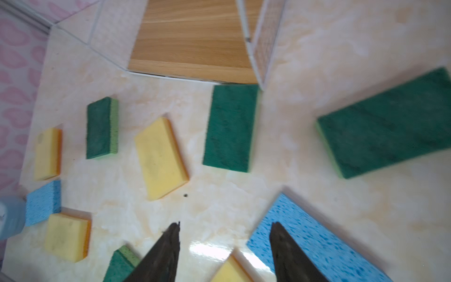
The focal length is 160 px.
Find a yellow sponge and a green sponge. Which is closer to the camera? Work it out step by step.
Yellow sponge: at (165, 173), depth ≈ 25.0 cm
Green sponge: at (395, 126), depth ≈ 15.7 cm
Depths: 15.7 < 25.0
Answer: green sponge
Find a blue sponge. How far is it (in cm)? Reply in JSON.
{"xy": [342, 264], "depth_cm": 16.4}
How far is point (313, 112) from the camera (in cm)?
20.5
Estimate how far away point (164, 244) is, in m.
0.075
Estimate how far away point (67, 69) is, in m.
0.450
